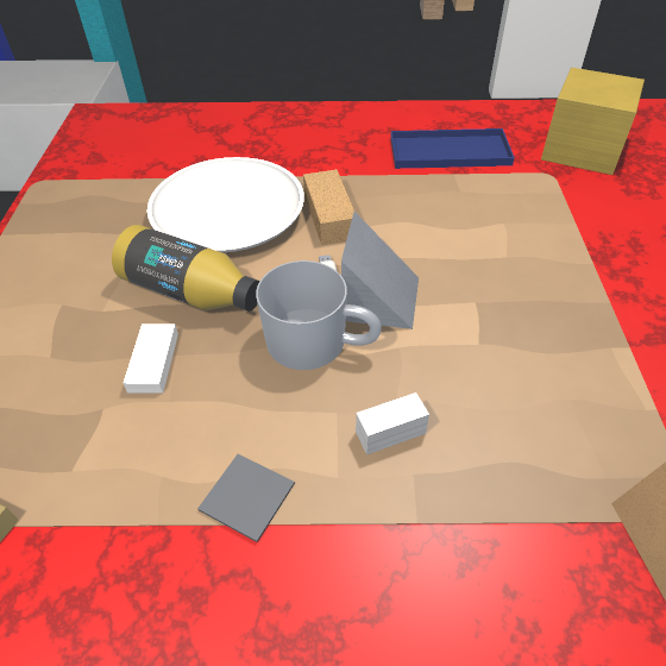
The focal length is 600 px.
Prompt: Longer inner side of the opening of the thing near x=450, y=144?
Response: Around 6 inches.

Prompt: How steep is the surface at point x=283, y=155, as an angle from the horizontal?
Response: Around 0 deg.

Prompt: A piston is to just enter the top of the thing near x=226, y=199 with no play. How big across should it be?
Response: Around 6 inches.

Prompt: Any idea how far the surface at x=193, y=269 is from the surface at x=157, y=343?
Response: Around 3 inches.

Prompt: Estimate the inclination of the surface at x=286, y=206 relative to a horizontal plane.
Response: Around 24 deg.

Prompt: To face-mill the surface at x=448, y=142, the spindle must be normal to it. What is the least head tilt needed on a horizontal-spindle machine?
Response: Around 88 deg.

